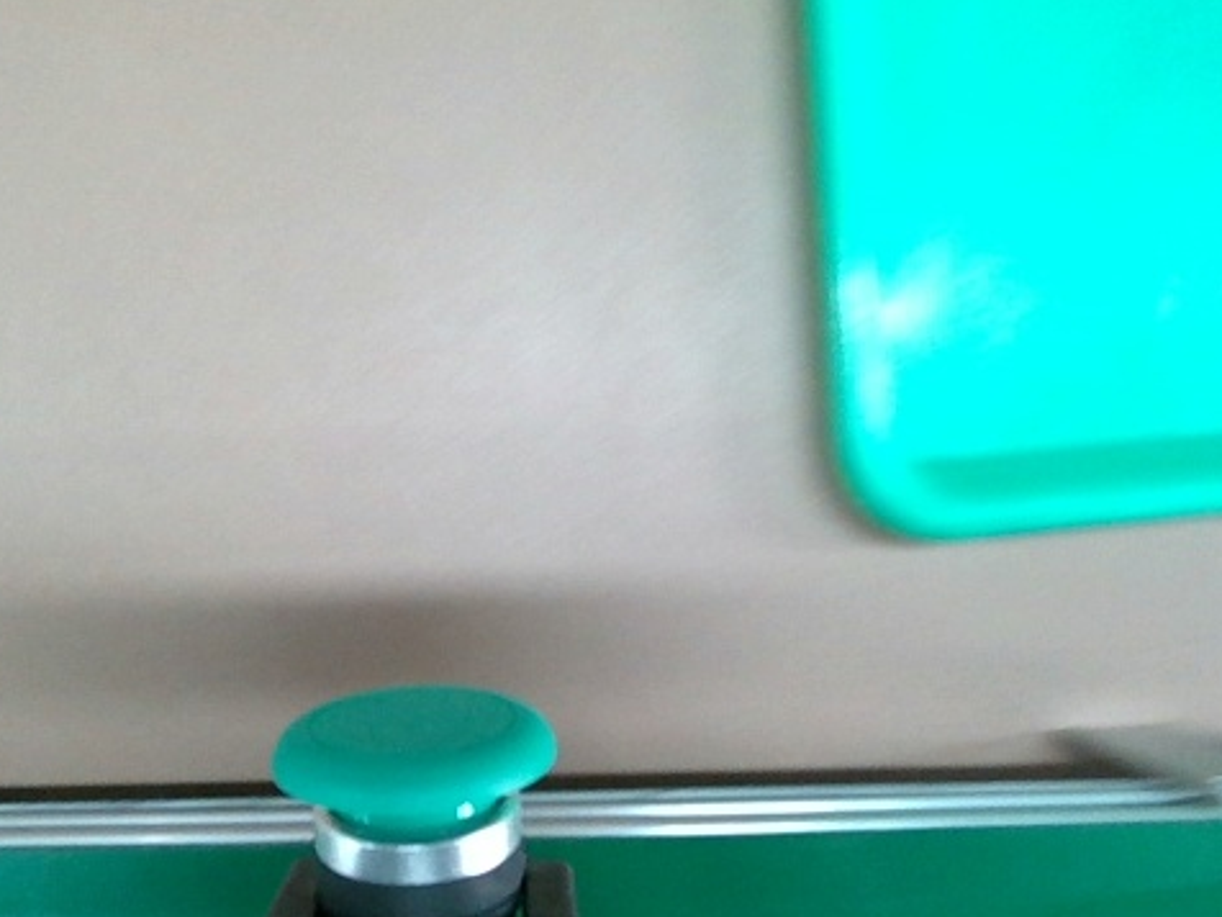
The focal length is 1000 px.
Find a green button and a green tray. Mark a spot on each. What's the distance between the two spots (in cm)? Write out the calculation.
Green button: pixel (412, 761), depth ≈ 13.7 cm
Green tray: pixel (1069, 127), depth ≈ 26.8 cm
Difference in the image plane ≈ 22.1 cm
Depth difference = 26.8 - 13.7 = 13.1 cm
Straight-line distance = √(difference in the image plane² + depth difference²) = √(22.1² + 13.1²) = 25.7 cm
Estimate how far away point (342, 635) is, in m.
0.286
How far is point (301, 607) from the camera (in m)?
0.286
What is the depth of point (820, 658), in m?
0.283
